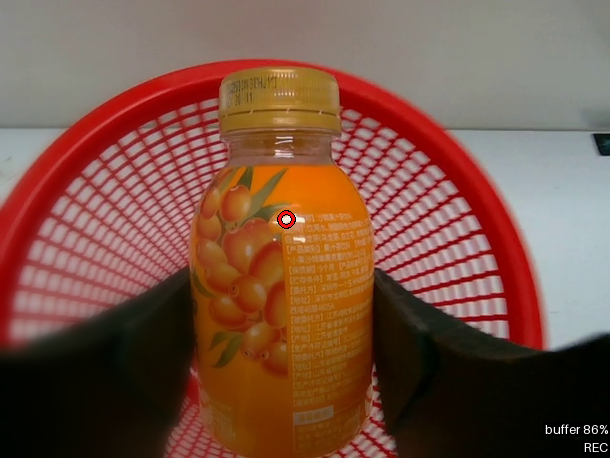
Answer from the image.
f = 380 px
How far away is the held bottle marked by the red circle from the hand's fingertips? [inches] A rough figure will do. Looks like 2 inches.
